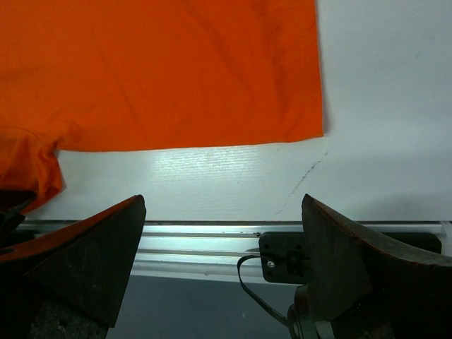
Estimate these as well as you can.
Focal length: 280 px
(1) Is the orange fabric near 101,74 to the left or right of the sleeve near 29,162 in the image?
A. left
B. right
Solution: B. right
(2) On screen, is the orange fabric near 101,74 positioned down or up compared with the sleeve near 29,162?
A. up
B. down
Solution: A. up
